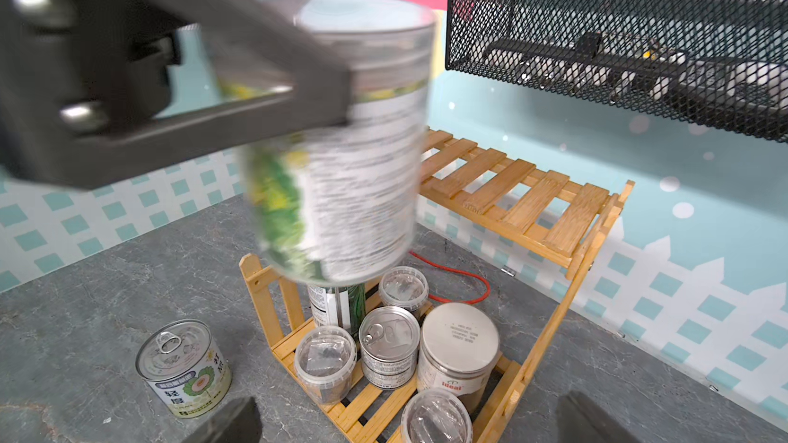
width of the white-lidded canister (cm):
8.1
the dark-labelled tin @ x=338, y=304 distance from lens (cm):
39.1
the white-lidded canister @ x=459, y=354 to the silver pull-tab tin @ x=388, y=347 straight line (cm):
9.3
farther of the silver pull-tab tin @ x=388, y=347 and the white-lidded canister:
silver pull-tab tin
